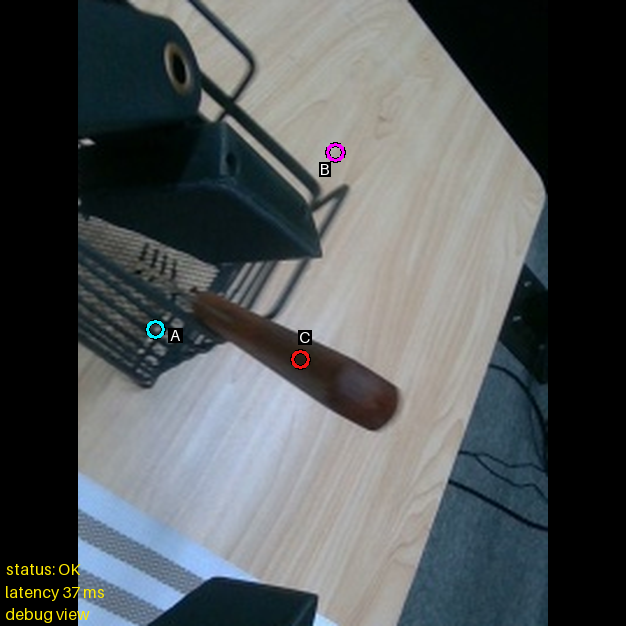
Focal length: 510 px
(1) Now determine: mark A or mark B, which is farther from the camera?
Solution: Mark B.
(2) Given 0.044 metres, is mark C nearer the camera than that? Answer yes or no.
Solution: No.
